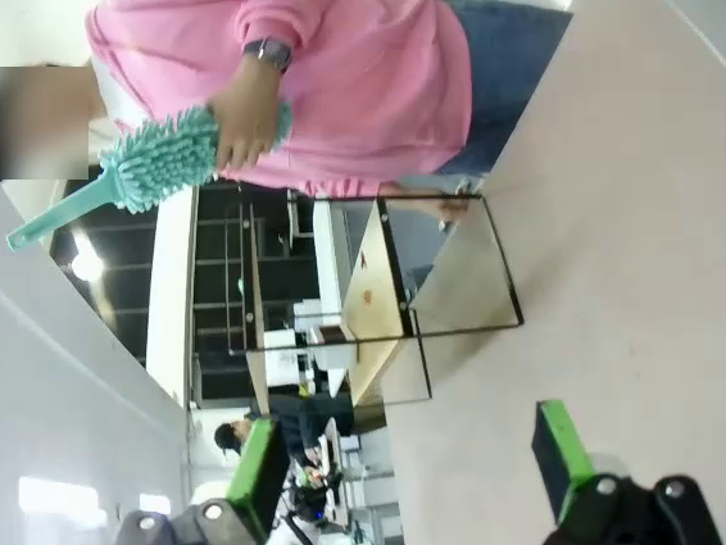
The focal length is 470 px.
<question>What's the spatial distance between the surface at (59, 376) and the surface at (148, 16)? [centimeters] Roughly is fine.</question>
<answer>286</answer>
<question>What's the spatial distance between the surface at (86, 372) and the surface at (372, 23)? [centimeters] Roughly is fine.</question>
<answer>340</answer>
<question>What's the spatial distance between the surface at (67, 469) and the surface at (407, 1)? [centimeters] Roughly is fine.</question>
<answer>326</answer>
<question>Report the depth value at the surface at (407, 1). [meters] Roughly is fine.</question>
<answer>0.61</answer>
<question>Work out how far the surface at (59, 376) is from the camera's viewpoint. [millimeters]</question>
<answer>2609</answer>
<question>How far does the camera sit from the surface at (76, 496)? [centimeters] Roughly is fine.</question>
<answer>254</answer>
